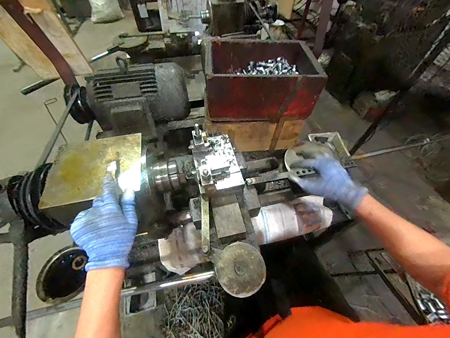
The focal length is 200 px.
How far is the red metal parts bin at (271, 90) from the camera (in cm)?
66.7
